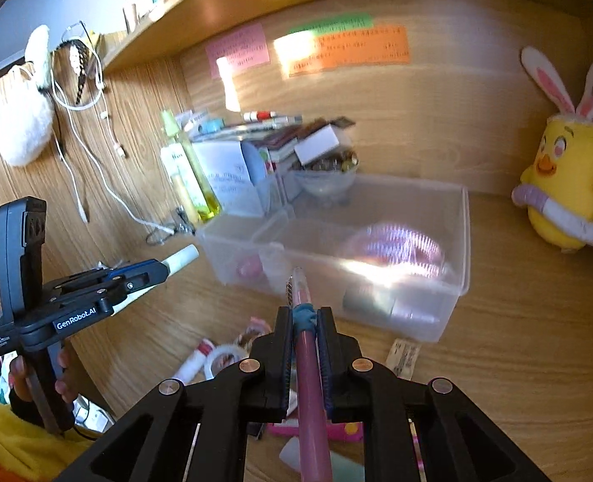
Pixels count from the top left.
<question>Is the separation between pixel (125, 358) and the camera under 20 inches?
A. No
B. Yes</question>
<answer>B</answer>
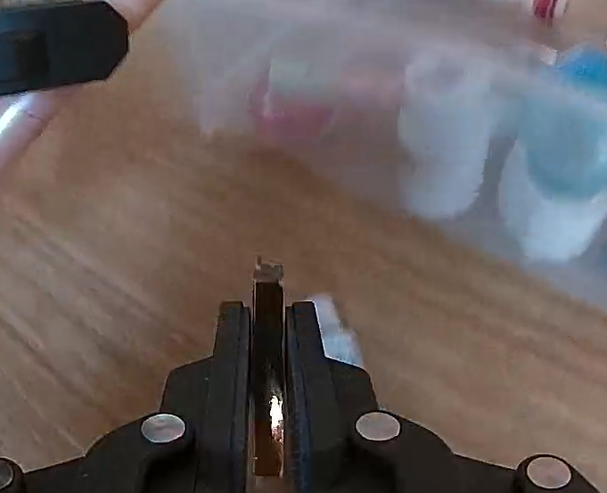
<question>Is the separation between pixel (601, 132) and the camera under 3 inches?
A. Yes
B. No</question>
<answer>B</answer>
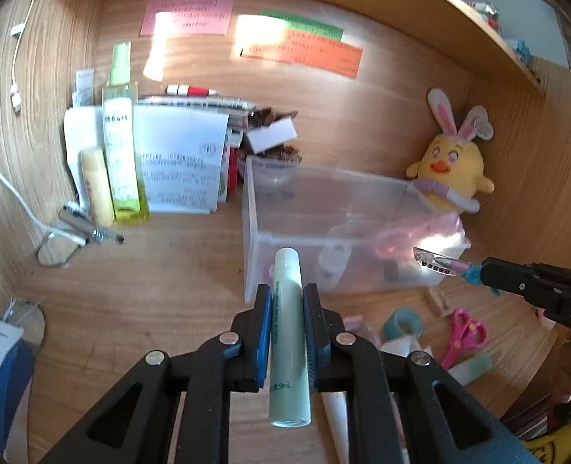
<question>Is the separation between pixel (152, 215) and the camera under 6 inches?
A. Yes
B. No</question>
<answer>B</answer>
